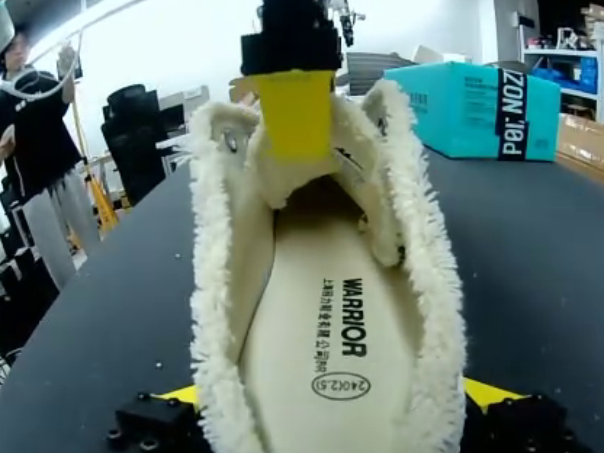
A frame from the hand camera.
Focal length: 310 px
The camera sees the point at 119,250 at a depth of 267 millimeters.
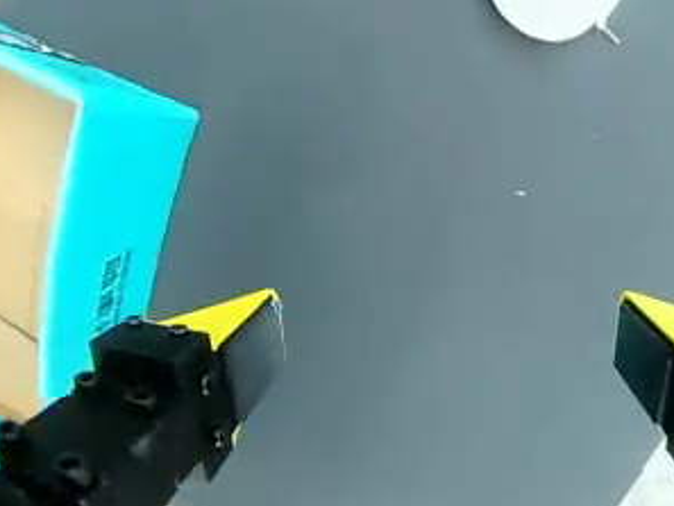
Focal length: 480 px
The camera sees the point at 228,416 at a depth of 93 millimeters.
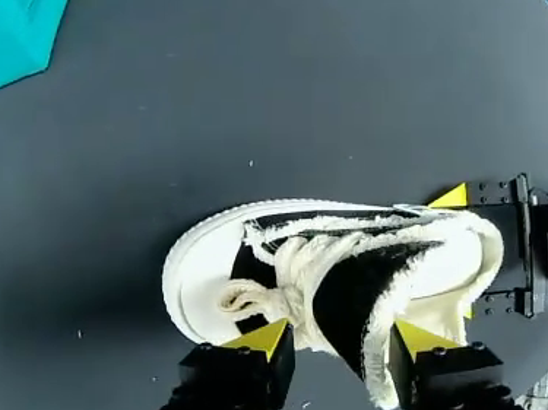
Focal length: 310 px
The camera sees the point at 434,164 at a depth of 256 millimeters.
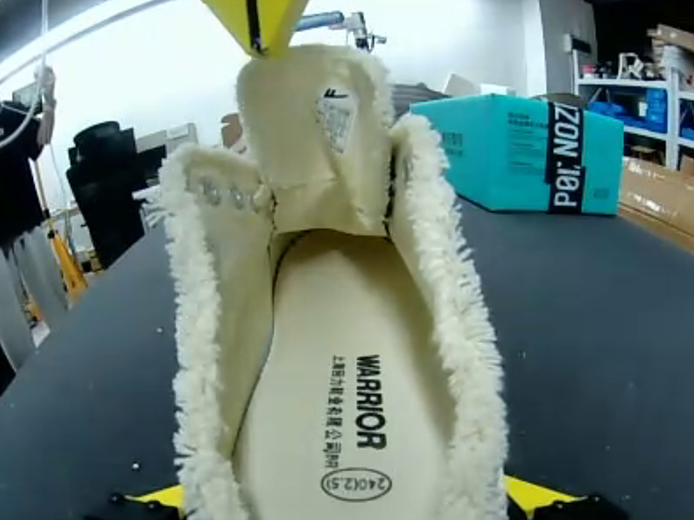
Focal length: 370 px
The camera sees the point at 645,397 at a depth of 123 millimeters.
